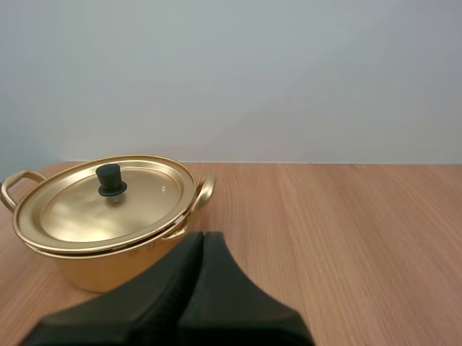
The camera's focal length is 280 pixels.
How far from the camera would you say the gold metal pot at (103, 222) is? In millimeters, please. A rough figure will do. 246 mm
